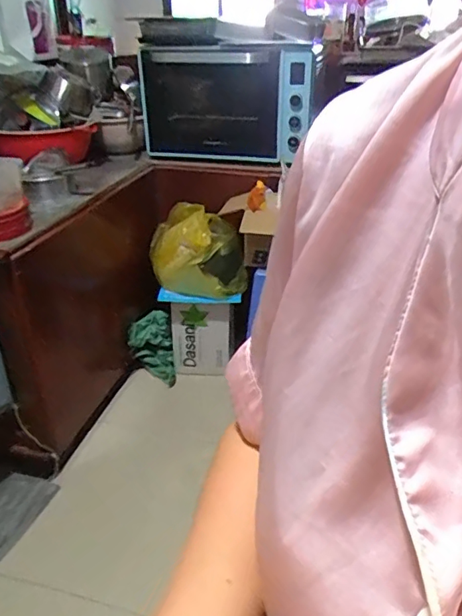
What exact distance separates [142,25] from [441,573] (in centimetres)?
168.4

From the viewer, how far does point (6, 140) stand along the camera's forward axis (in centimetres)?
143.6

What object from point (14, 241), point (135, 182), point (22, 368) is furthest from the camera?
point (135, 182)

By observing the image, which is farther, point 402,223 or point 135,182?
point 135,182

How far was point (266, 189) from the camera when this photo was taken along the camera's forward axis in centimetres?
164.2

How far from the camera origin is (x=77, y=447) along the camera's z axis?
1721 mm

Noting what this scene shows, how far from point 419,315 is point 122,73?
1.935 meters

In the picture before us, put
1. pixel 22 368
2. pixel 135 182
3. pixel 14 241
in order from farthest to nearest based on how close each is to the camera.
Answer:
pixel 135 182
pixel 22 368
pixel 14 241

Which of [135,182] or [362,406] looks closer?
[362,406]

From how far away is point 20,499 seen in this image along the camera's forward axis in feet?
5.192

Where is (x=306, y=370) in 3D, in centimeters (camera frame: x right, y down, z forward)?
(3.3, 2.8, 22.2)

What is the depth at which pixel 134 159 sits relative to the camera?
6.030ft

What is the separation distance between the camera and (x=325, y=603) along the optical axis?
0.615 feet

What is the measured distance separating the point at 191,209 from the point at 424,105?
1627 mm

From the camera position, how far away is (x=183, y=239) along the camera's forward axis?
178.1 centimetres

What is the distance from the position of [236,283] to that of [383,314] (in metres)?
1.594

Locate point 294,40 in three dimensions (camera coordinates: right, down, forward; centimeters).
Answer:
(20.1, -84.3, 160.1)

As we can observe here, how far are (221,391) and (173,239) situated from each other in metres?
0.704

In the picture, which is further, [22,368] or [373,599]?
[22,368]

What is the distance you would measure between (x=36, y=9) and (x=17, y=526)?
1688 mm

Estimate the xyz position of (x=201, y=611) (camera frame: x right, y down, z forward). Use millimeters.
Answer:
(-13, 139, 233)

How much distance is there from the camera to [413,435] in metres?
0.182

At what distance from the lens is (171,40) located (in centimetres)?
163.4
